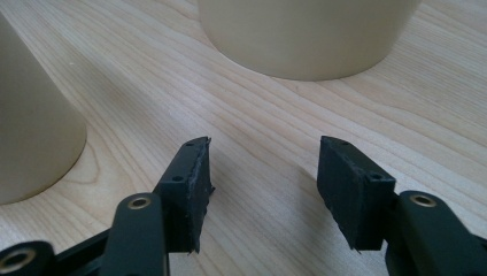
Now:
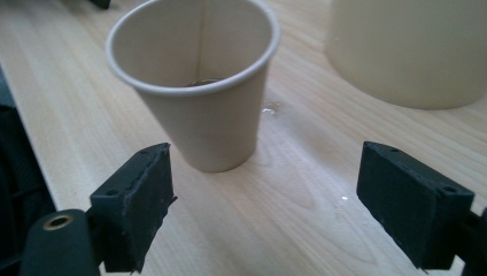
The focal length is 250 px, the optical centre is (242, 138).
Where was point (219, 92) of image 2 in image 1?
moved
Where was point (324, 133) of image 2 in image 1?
[181, 126]
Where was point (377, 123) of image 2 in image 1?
[253, 105]
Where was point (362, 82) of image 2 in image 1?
[236, 52]
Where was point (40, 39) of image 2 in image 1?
out of view
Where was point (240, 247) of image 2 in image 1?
out of view
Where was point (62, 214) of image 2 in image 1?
on the gripper
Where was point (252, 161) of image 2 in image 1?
[70, 178]
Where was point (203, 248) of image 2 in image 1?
out of view
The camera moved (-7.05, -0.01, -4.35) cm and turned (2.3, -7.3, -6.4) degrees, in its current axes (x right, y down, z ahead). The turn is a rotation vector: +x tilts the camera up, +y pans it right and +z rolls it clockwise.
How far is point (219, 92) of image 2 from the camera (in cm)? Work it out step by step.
Same point in image 1: it moved, so can't triangulate
Estimated depth ≈ 9.1 cm
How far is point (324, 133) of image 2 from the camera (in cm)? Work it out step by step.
Same point in image 1: (181, 126)
Lens distortion: small
With the camera's turn undone = (181, 126) rotated by (-2.3, 7.3, 6.4) degrees = (215, 131)
Parallax in x = 215 − 324 = -109 px
Pixels from centre = 215 − 242 = -27 px
Depth = (focal length × move right − pixels from centre × move ahead) / parallax = (250 × (-7.05) − (-27) × (-4.35)) / (-109) = (-1762.5 − 117.45) / (-109) = -1879.95 / (-109) = 17.2 cm
